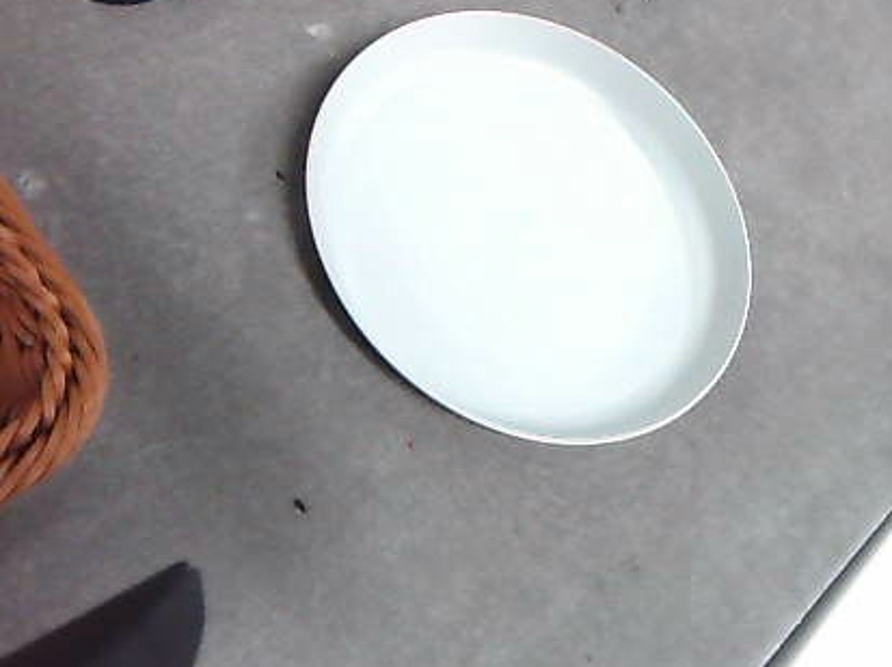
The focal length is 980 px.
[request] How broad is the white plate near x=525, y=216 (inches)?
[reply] 7 in.
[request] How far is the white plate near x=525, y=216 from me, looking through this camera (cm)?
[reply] 40 cm.
